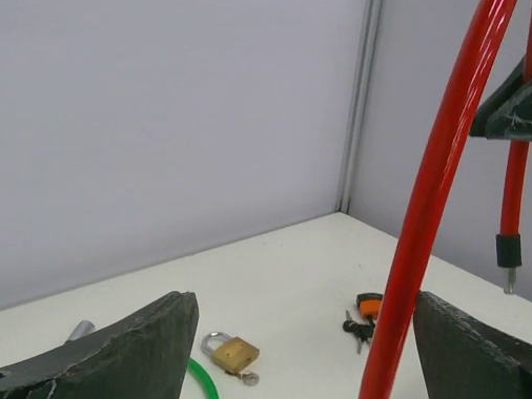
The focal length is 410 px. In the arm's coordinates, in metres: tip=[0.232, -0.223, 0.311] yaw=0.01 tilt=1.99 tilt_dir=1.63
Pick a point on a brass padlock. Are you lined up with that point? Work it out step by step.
Brass padlock: pixel (234, 353)
Spot straight below the gripper: below the image
Error right in the image ≈ -0.062 m
Error up in the image ≈ 0.282 m
Image right, in the arm's axes = (cos(yaw), sin(yaw)) = (cos(0.01), sin(0.01)) = (1.000, 0.010)
Image up, in the arm's axes = (-sin(yaw), cos(yaw)) = (-0.010, 1.000)
Move = error right × image right + error up × image up = -0.062 × (1.000, 0.010) + 0.282 × (-0.010, 1.000) = (-0.065, 0.281) m
Goal = tip + move = (0.232, -0.223) + (-0.065, 0.281) = (0.167, 0.058) m
Distance to move = √((-0.065)² + 0.281²) = 0.288 m
Lined up (within 0.02 m)? 0.288 ≥ 0.02, so no
